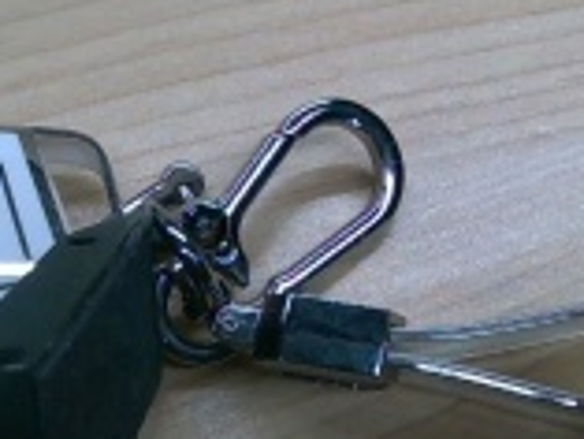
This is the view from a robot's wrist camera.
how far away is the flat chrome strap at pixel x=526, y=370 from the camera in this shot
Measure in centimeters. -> Maybe 11.4cm.
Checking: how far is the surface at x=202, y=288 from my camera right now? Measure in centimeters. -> The camera is 10.3cm from the surface at x=202, y=288.
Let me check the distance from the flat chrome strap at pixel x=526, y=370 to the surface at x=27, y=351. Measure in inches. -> Looks like 2.9in.
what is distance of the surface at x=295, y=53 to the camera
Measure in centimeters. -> The surface at x=295, y=53 sits about 13.9cm away.
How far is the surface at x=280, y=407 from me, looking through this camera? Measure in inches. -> Depth: 4.3in.
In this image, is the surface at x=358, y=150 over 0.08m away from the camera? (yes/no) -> yes
